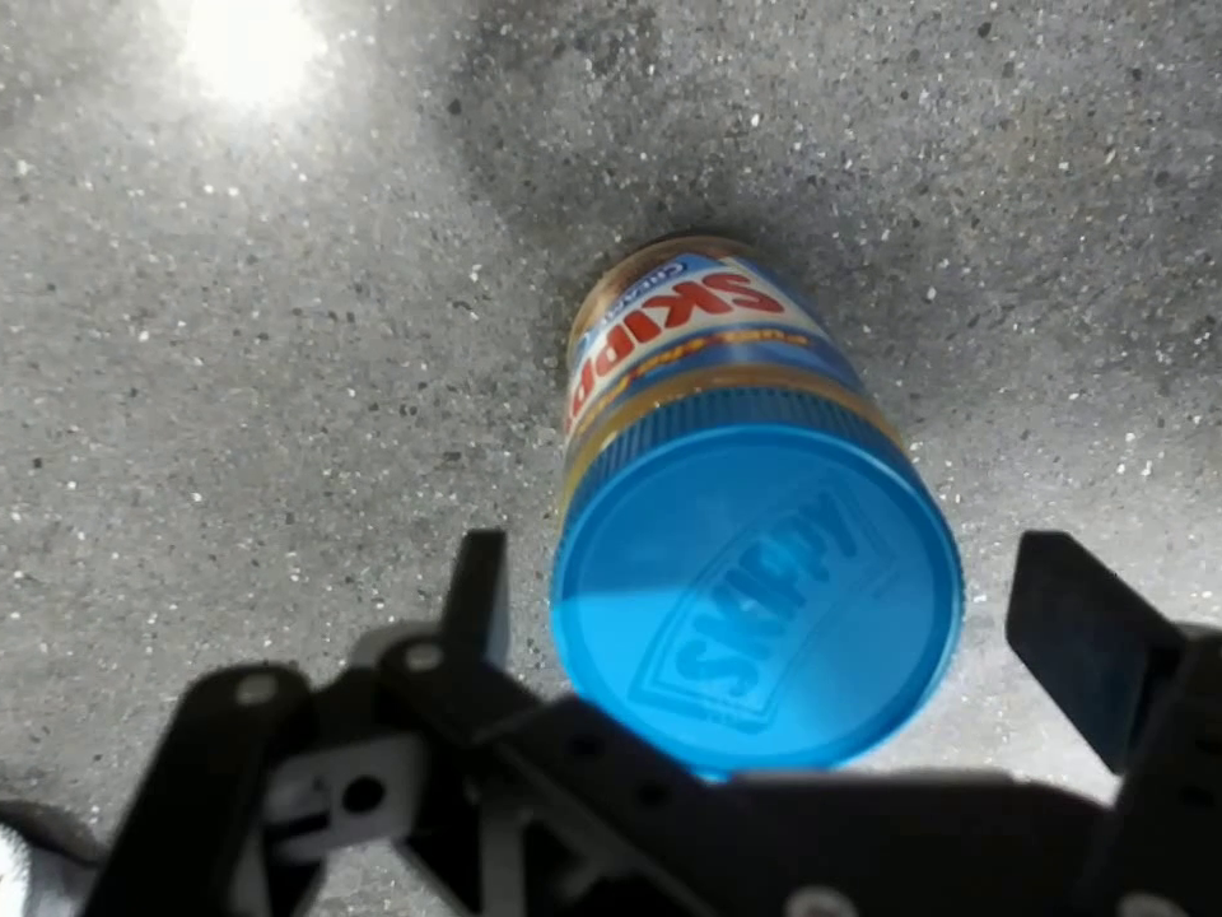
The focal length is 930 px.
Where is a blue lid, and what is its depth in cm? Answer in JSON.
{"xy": [758, 583], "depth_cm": 16.4}
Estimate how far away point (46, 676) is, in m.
0.340
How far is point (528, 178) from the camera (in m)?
0.261
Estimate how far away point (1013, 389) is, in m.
0.296
